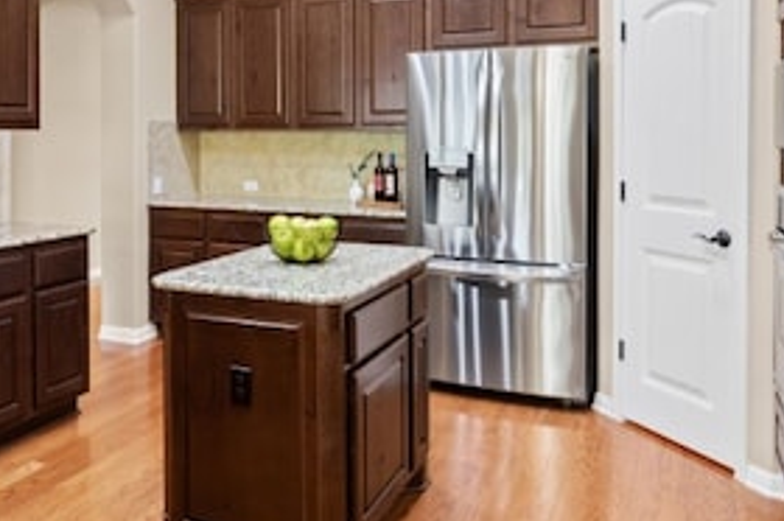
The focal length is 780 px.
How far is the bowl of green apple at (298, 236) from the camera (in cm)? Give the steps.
Opposite edges: (266, 233), (339, 233)
Real size ~ 25.1 cm
Size in pixels = 339 - 266 = 73 px
Depth = focal length * real size / size in pixels = 780 * 25.1 / 73 = 268.2 cm
